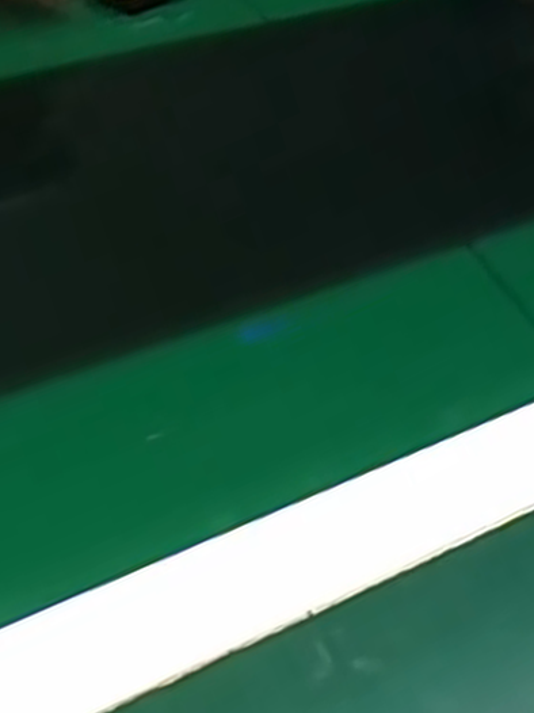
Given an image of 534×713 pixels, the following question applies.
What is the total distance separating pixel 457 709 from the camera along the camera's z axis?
353 millimetres

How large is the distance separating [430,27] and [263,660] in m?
1.387

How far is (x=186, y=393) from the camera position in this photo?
1.521 ft

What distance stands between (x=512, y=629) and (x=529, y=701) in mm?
25

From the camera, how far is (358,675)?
1.181 feet

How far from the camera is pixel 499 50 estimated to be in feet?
5.375

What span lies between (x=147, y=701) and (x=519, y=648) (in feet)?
0.404

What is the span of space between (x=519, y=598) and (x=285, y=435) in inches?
5.11

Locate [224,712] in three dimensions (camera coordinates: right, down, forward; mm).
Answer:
(-13, 112, 352)

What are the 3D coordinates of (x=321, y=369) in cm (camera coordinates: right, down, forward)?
(2.4, 0.5, 47.3)

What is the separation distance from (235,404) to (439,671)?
150mm

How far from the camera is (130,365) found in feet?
1.536

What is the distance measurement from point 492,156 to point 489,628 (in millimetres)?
1513

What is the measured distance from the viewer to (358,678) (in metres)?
0.359

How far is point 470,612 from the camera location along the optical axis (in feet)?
1.229

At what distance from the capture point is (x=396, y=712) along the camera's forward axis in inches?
13.87

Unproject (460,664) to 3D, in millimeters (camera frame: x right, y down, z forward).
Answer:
(65, 102, 362)

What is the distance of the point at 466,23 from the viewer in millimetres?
1594
